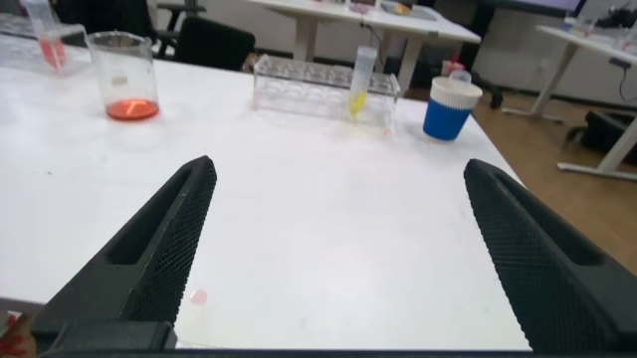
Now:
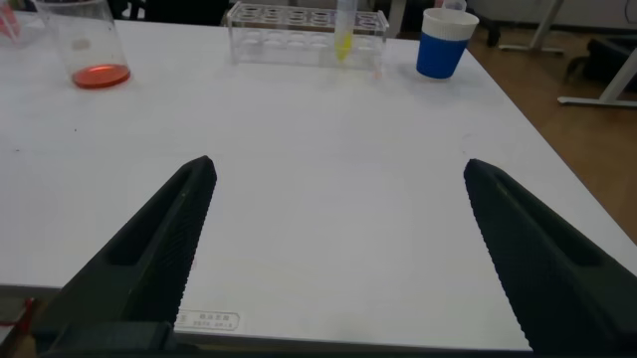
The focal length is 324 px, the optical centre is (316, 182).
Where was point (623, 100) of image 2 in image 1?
[621, 172]
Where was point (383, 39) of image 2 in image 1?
[394, 99]
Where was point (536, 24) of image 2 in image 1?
[537, 93]
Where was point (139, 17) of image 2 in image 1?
[168, 53]
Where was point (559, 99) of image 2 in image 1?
[559, 165]
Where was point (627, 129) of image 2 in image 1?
[625, 200]
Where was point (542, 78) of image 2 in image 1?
[543, 143]
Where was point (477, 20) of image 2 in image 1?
[480, 92]
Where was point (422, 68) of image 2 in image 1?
[428, 129]
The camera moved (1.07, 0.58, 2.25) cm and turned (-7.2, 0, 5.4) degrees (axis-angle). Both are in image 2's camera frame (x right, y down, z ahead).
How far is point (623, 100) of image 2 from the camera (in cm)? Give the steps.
Match in image 1: (621, 172)
Lens distortion: small
Without the rotation = (621, 172) rotated by (7.2, 0, -5.4) degrees = (622, 102)
Disparity in y = 102 - 100 = 2 px, too small to triangulate
Depth by eye ≈ 209.4 cm
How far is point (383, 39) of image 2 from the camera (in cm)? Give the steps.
Match in image 1: (394, 99)
Lens distortion: small
Without the rotation = (394, 99) rotated by (7.2, 0, -5.4) degrees = (387, 47)
Disparity in y = 47 - 39 = 8 px, too small to triangulate
Depth by eye ≈ 49.0 cm
